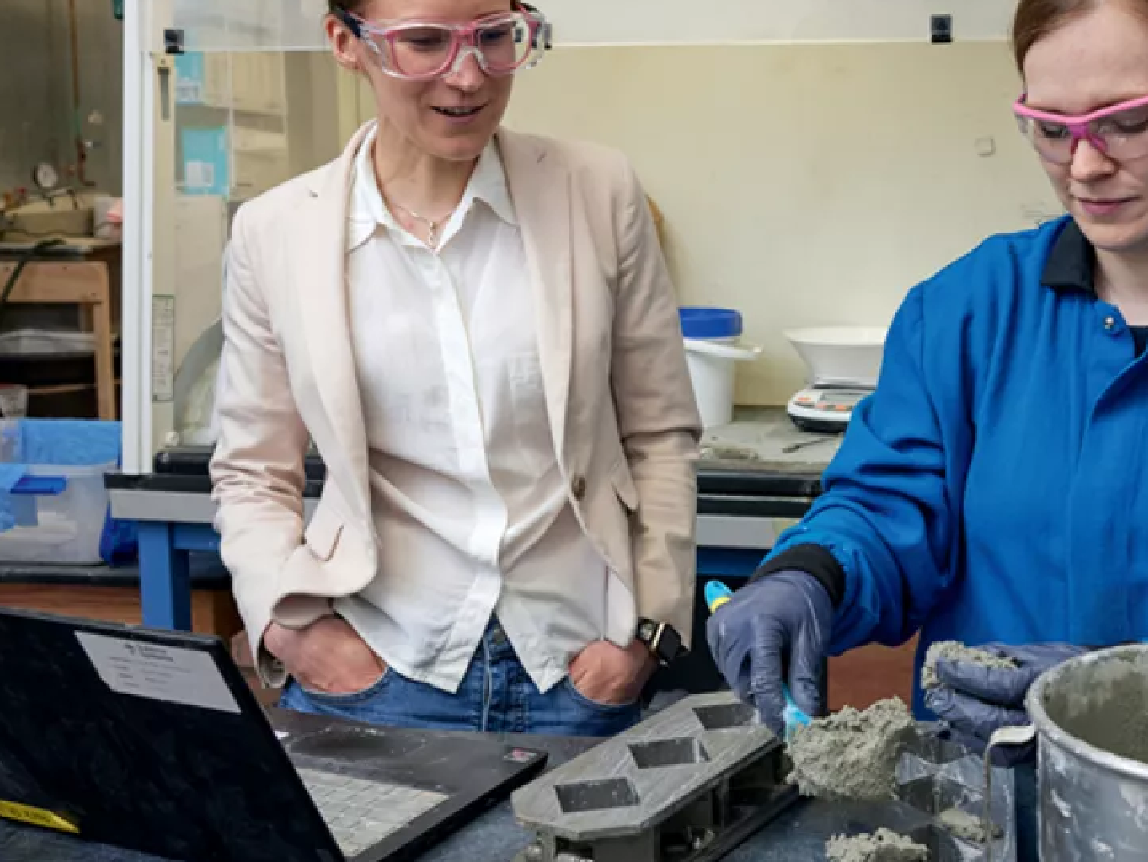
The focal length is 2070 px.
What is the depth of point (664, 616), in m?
2.108
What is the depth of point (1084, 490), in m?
1.669
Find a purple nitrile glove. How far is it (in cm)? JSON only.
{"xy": [776, 642], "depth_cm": 154.5}
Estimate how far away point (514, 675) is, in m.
2.035
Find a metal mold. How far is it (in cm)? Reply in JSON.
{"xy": [645, 813], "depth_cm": 149.5}
